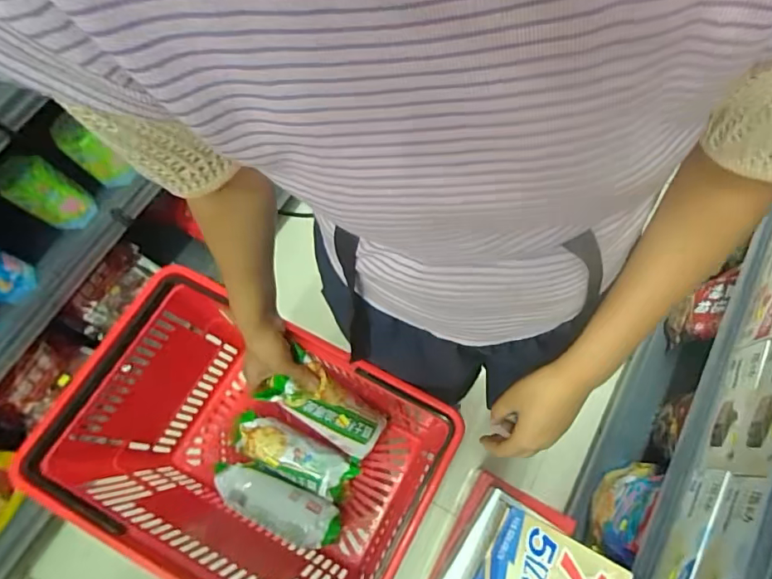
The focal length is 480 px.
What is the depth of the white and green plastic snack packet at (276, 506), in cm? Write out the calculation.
Endpoints: (213, 478), (338, 535)
Actual span ≈ 20.8 cm
Span in pixels = √((338 - 213)² + (535 - 478)²) = 137 px
Distance from the camera = focal length × actual span / span in pixels = 480 × 20.8 / 137 = 72.9 cm
